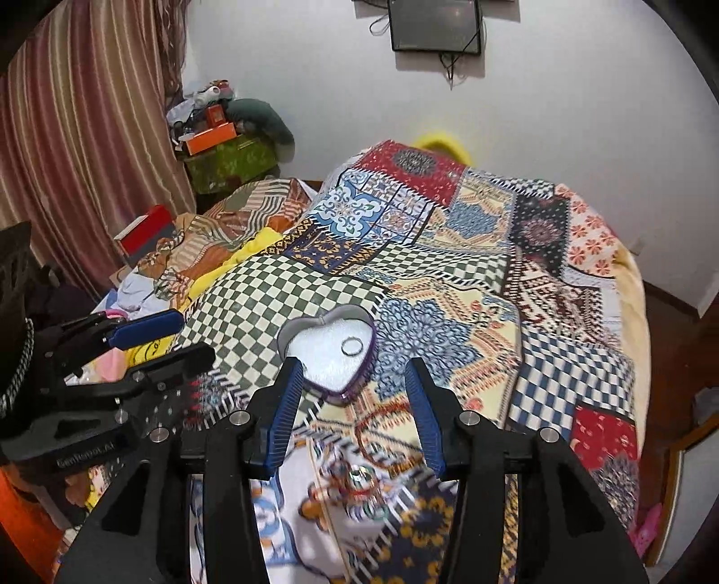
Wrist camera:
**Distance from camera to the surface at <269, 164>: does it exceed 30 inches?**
yes

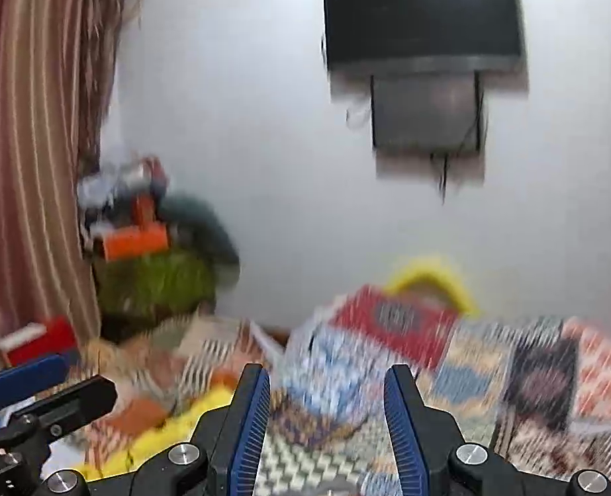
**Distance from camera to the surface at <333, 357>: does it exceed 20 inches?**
yes

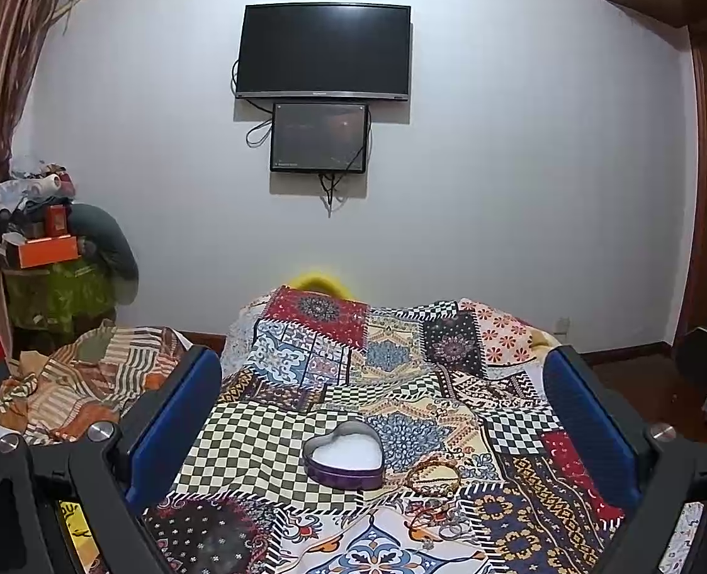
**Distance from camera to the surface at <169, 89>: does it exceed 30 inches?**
yes

